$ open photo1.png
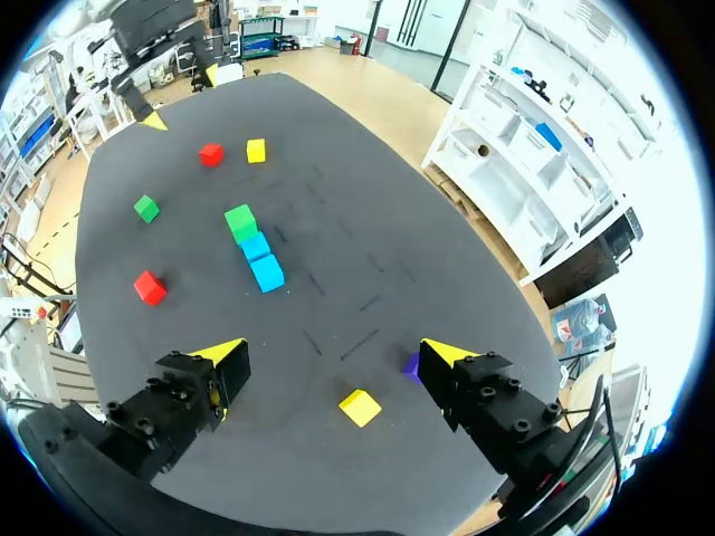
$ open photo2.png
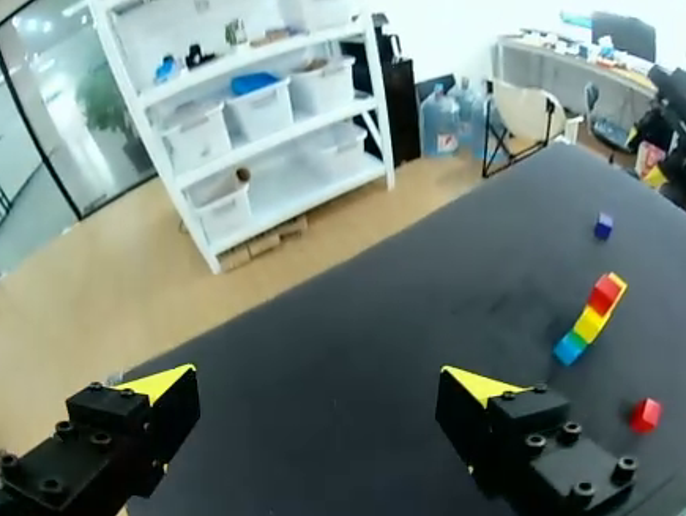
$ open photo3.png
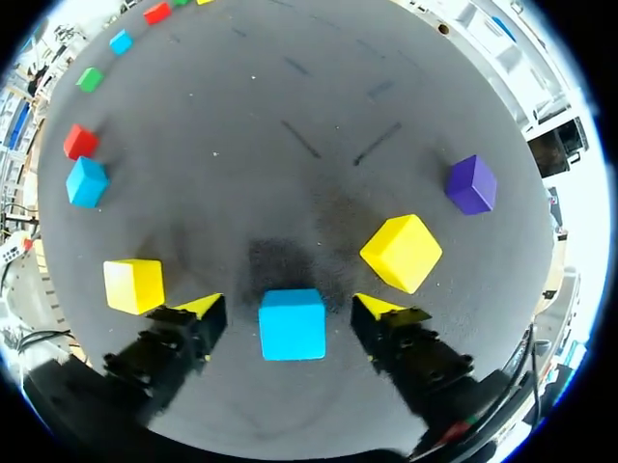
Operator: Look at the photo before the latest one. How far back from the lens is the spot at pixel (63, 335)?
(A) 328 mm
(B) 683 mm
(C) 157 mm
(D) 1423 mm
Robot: D
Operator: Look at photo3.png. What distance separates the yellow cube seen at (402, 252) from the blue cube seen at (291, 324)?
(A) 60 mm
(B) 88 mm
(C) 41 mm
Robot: A
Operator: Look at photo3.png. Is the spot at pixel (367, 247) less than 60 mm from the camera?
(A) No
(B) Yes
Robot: A
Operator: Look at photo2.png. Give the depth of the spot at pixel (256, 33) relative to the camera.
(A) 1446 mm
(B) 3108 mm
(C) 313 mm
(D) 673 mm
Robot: A
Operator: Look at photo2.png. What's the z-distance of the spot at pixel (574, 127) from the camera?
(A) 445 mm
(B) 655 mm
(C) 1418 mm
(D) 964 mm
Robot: C
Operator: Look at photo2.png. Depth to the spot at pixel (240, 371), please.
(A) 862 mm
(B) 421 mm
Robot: B
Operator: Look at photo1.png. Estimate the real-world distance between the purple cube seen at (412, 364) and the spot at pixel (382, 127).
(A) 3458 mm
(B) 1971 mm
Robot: B
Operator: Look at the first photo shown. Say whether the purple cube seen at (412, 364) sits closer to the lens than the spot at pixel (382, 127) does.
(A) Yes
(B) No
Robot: A
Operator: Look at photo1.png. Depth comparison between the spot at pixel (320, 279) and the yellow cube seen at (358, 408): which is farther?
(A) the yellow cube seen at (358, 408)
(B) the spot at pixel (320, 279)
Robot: B
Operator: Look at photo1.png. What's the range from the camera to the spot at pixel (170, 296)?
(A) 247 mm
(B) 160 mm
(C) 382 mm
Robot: A
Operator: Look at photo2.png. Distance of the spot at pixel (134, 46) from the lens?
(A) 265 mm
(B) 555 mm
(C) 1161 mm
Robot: C
